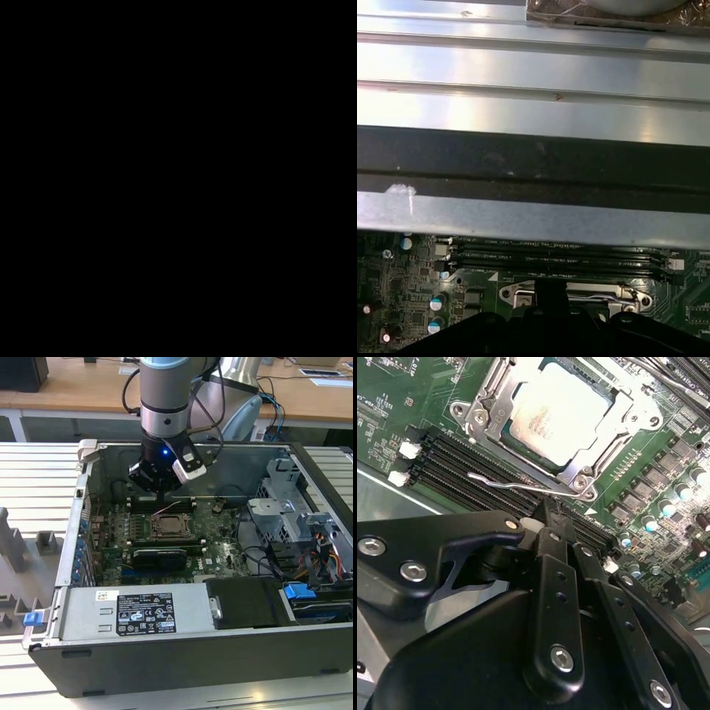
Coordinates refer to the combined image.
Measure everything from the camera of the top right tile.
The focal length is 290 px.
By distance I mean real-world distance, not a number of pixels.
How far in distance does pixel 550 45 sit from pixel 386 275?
21.2 centimetres

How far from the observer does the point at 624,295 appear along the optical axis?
0.630ft

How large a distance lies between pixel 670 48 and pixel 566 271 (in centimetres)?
19.6

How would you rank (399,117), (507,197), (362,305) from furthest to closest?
(399,117), (362,305), (507,197)

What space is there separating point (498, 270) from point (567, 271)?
4.6cm

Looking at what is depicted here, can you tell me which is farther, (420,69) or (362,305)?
(420,69)

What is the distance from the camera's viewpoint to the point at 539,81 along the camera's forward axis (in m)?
0.238

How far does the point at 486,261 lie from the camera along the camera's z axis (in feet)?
0.641

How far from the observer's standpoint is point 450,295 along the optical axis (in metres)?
0.194

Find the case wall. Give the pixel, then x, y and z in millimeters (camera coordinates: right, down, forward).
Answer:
[532, 155], at (0, -4, 52)

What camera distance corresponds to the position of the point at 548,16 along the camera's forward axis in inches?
9.04

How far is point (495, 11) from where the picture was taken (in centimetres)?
24.0

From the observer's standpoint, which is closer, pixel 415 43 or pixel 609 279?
pixel 609 279

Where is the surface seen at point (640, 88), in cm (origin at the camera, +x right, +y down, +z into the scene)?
(8.7, -7.2, 23.9)

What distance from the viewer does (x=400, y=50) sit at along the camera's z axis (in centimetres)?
23.6

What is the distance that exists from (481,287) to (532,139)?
168 millimetres

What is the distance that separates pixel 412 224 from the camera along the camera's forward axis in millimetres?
52

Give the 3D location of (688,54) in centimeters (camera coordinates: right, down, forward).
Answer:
(12.8, -10.1, 24.0)
